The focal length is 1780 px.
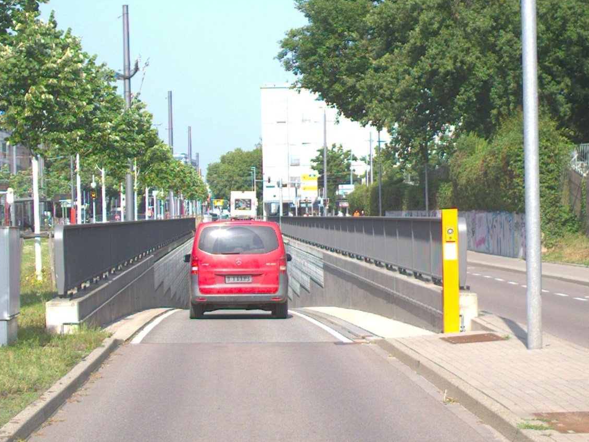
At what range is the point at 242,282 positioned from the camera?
3299cm

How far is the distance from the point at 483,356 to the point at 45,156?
58.0 ft

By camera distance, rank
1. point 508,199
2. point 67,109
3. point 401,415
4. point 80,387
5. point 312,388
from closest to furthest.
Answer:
point 401,415 < point 80,387 < point 312,388 < point 67,109 < point 508,199

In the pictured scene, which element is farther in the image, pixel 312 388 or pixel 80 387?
pixel 312 388

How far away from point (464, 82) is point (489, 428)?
217 feet

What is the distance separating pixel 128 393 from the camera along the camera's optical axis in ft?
53.4

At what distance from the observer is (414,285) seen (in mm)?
29936

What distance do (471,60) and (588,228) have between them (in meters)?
21.6

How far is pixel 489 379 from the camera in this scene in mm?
16314

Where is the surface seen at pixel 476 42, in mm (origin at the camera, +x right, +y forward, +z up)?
(7903, 77381, 7664)

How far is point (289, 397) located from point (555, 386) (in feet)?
7.88

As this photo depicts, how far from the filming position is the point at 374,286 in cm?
3844

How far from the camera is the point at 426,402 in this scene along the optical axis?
1566 centimetres

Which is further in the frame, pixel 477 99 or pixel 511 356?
pixel 477 99

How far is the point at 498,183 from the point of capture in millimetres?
65462

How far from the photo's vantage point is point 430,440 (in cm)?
1270

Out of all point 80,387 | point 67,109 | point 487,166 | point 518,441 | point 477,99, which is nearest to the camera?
point 518,441

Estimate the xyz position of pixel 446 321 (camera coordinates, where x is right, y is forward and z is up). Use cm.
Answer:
(216, 2539, -142)

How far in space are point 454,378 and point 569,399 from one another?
2547mm

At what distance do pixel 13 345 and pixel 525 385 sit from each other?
7.41 meters

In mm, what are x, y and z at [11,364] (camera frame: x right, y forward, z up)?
(-2916, 18326, -1460)

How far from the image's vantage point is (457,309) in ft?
75.8

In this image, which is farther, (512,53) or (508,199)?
(512,53)
